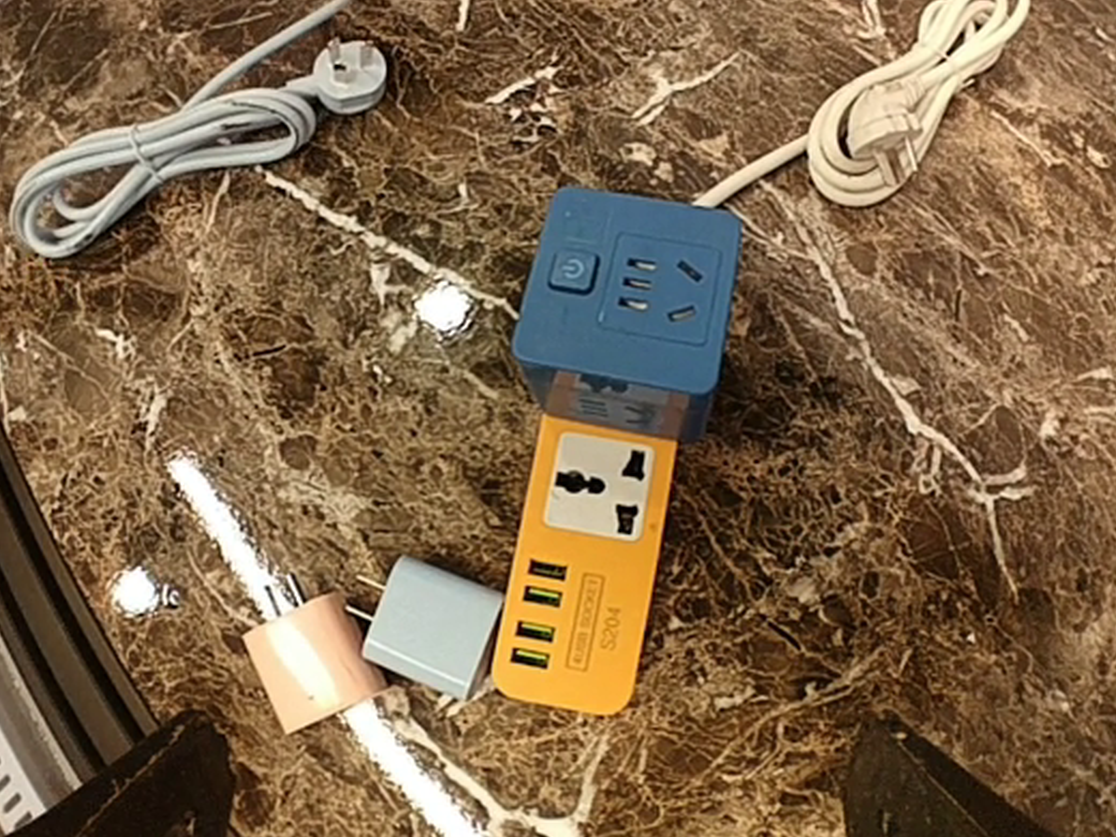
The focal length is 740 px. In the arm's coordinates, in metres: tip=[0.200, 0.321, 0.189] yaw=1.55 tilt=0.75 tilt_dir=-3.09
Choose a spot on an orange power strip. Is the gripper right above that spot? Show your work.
Orange power strip: pixel (569, 642)
Spot straight below the gripper: (572, 676)
Gap right in the image ≈ -0.001 m
Gap up in the image ≈ 0.011 m
Image right, in the arm's axes = (cos(yaw), sin(yaw)) = (cos(1.55), sin(1.55)) = (0.021, 1.000)
Image up, in the arm's axes = (-sin(yaw), cos(yaw)) = (-1.000, 0.021)
Move = gap right * image right + gap up * image up = -0.001 * (0.021, 1.000) + 0.011 * (-1.000, 0.021) = (-0.011, -0.001) m
Target = tip + move = (0.200, 0.321) + (-0.011, -0.001) = (0.189, 0.320) m
Distance to move = sqrt((-0.011)^2 + (-0.001)^2) = 0.011 m
Lined up (within 0.02 m)? 0.011 < 0.02, so yes
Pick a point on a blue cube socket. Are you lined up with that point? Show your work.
Blue cube socket: pixel (623, 331)
Spot straight below the gripper: (572, 676)
Gap right in the image ≈ 0.017 m
Gap up in the image ≈ 0.098 m
Image right, in the arm's axes = (cos(yaw), sin(yaw)) = (cos(1.55), sin(1.55)) = (0.021, 1.000)
Image up, in the arm's axes = (-sin(yaw), cos(yaw)) = (-1.000, 0.021)
Move = gap right * image right + gap up * image up = 0.017 * (0.021, 1.000) + 0.098 * (-1.000, 0.021) = (-0.098, 0.019) m
Target = tip + move = (0.200, 0.321) + (-0.098, 0.019) = (0.102, 0.340) m
Distance to move = sqrt((-0.098)^2 + 0.019^2) = 0.100 m
Lined up (within 0.02 m)? 0.100 >= 0.02, so no
